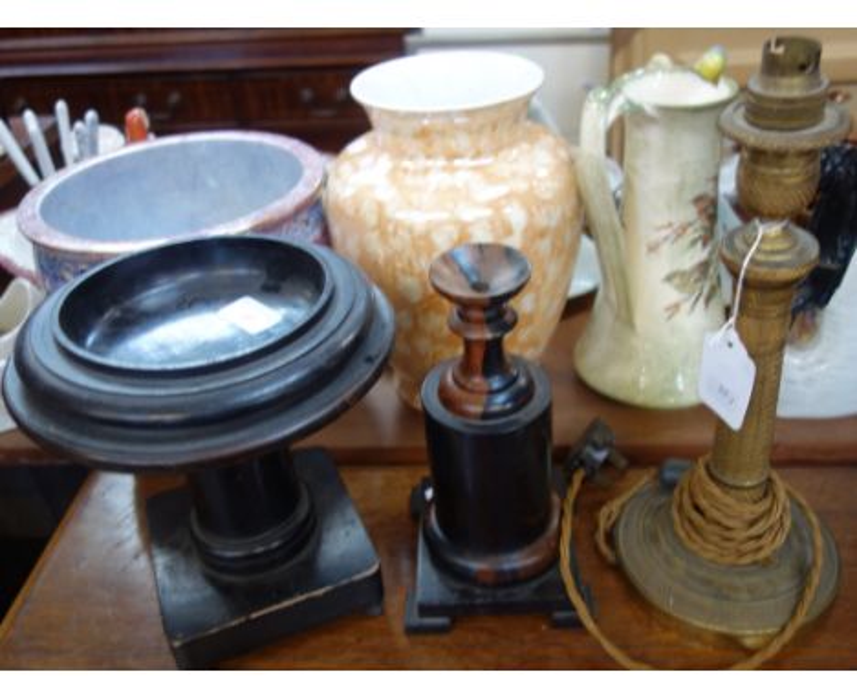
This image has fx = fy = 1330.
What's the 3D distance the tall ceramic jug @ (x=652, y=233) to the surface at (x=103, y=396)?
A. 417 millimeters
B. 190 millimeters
A.
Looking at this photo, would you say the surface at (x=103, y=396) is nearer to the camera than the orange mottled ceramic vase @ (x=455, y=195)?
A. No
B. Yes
B.
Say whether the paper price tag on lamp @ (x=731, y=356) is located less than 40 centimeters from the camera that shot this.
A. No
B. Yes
A.
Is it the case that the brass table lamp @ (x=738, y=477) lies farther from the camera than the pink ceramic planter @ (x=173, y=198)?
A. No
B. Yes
A.
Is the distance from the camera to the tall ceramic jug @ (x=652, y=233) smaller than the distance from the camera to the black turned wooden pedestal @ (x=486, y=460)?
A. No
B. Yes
A.
